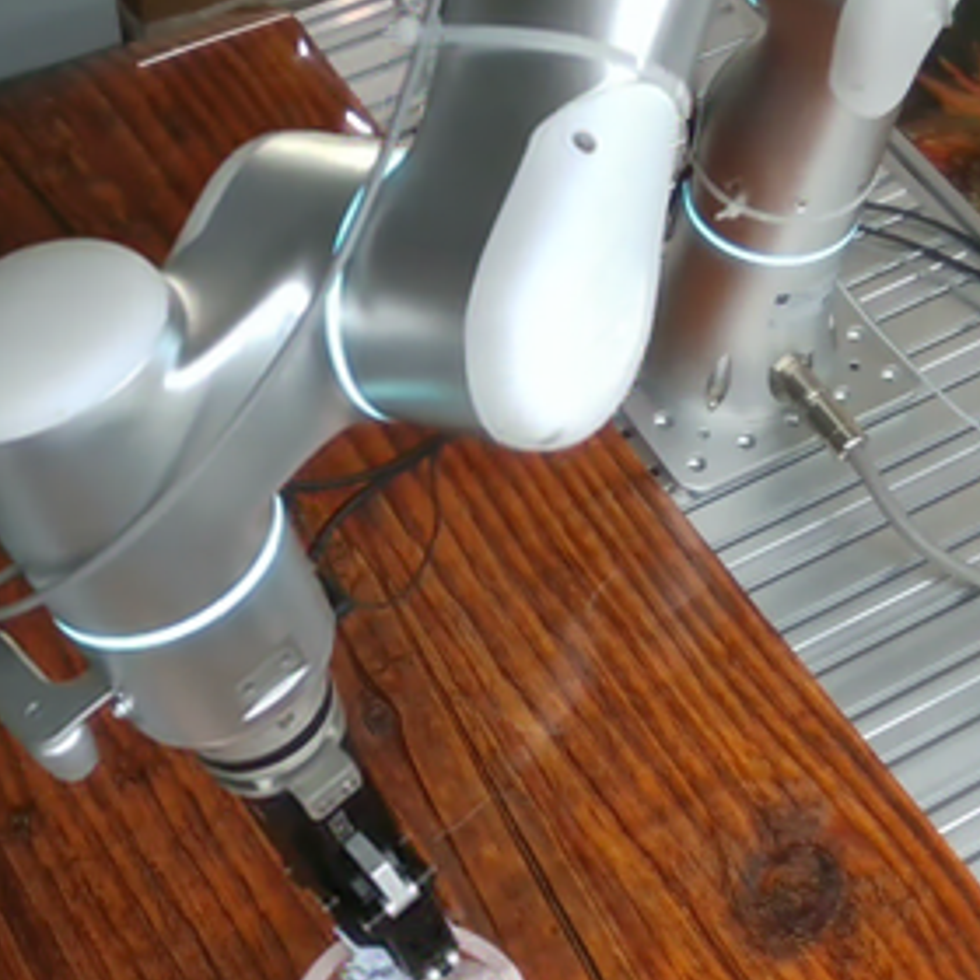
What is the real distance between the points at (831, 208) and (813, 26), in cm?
15.6
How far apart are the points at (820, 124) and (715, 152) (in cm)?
8.4
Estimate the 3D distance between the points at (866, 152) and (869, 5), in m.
0.145
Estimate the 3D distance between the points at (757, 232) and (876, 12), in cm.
20.2
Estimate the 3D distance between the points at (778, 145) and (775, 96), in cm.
3.4
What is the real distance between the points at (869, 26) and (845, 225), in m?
0.201
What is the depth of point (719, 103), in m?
1.051
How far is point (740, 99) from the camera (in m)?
1.028
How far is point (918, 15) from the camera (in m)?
0.935
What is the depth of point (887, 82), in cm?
98.2
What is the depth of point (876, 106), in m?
1.001
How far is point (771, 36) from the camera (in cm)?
97.9
